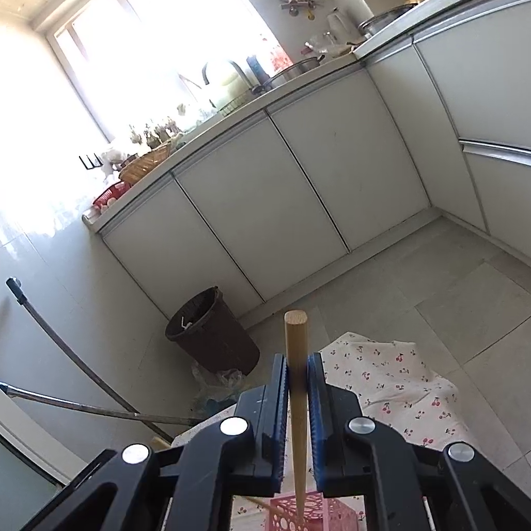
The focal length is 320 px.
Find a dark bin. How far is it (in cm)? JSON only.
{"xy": [213, 336], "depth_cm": 103.9}
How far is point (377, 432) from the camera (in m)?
0.071
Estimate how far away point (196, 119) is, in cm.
144.9
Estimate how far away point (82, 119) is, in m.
1.290
